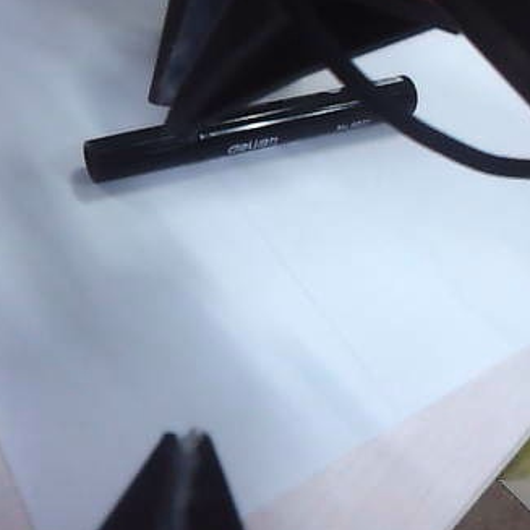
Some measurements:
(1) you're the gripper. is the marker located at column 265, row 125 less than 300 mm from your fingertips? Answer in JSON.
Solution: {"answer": true}
